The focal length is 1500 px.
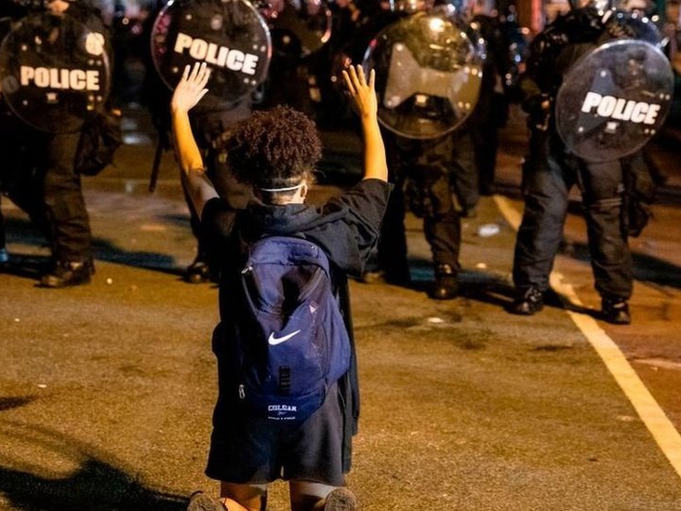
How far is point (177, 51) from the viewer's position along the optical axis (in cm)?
862

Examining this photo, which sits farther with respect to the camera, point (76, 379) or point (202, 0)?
point (202, 0)

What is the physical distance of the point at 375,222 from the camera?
4366 mm

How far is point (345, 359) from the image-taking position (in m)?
4.31

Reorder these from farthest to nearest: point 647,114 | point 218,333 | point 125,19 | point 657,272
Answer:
1. point 125,19
2. point 657,272
3. point 647,114
4. point 218,333

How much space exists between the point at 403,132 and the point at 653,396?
2.50 metres

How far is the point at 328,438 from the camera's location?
4.32 metres

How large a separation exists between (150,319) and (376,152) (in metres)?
3.73

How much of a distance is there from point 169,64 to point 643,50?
105 inches

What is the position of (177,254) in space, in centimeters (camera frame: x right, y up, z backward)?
(-111, 1, -1016)

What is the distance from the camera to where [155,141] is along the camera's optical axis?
18287mm

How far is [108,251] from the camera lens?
33.5 ft

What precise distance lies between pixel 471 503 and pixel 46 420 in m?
1.85

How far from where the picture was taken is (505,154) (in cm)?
1796

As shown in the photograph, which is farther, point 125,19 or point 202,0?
point 125,19

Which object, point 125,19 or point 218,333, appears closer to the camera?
point 218,333

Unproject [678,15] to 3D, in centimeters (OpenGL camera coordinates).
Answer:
(742, 527, -3312)

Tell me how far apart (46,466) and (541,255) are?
3.75 metres

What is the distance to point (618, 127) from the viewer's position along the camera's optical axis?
816 cm

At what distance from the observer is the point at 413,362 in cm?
731

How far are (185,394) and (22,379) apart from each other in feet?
2.52

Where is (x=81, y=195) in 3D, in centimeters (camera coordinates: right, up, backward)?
(-155, 36, -897)

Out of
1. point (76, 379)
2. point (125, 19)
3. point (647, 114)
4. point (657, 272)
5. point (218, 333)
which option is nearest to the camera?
point (218, 333)
